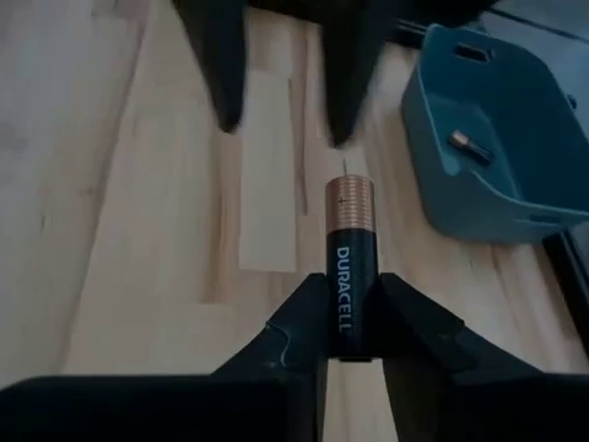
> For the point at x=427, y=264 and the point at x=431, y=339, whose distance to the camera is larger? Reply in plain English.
Given the point at x=427, y=264 and the point at x=431, y=339, the farther one from the lens is the point at x=427, y=264.
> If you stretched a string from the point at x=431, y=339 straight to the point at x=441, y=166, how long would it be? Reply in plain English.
The vector from the point at x=431, y=339 to the point at x=441, y=166 has a length of 273 millimeters.
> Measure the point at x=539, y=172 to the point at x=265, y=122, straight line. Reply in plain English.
The point at x=539, y=172 and the point at x=265, y=122 are 267 millimeters apart.
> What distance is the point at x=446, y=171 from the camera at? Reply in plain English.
Along the camera's viewing axis, the point at x=446, y=171 is 308 millimeters out.
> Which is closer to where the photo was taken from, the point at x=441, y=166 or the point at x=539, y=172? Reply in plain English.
In the depth comparison of the point at x=441, y=166 and the point at x=539, y=172, the closer one is the point at x=441, y=166.
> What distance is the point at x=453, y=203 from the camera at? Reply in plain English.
The point at x=453, y=203 appears at a camera distance of 311 millimeters.
